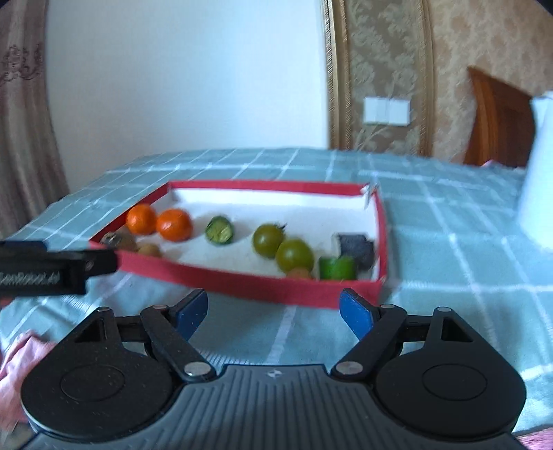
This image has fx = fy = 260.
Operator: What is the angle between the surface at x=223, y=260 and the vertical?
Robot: Approx. 89 deg
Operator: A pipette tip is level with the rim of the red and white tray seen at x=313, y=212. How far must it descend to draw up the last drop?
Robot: Approx. 1.3 in
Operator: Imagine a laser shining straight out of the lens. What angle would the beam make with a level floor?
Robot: Approx. 30 deg
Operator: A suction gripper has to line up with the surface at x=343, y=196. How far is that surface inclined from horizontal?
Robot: Approx. 70 deg
